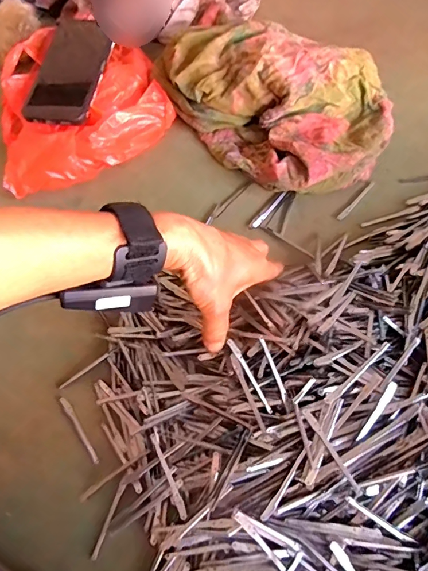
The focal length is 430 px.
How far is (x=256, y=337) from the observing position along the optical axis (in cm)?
36.4

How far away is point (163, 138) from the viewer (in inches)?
21.10

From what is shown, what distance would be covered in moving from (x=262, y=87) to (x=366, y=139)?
0.421 ft

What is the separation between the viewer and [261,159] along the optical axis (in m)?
0.507

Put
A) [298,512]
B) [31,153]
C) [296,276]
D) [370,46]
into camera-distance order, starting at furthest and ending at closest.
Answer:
[370,46]
[31,153]
[296,276]
[298,512]

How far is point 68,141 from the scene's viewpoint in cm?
48.5

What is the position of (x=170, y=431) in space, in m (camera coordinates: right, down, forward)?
(-0.037, 0.124, 0.365)

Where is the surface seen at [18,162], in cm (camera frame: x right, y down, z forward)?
(-22.3, -14.0, 48.8)

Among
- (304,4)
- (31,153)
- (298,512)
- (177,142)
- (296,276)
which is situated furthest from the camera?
(304,4)

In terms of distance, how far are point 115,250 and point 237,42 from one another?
0.368 metres

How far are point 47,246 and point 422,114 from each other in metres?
0.486

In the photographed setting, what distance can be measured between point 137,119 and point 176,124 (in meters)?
0.057

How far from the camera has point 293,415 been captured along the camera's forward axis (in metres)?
0.337

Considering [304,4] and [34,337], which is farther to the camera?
[304,4]

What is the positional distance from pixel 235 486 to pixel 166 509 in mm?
59

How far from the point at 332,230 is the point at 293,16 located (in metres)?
0.389

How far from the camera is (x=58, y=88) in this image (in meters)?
0.931

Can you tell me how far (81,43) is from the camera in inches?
35.28

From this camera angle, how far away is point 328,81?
0.472m

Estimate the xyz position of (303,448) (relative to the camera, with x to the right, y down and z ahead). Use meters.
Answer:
(0.068, 0.124, 0.326)

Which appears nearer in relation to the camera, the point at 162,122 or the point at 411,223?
the point at 411,223

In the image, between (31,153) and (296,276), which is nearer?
(296,276)

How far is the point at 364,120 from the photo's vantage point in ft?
1.612
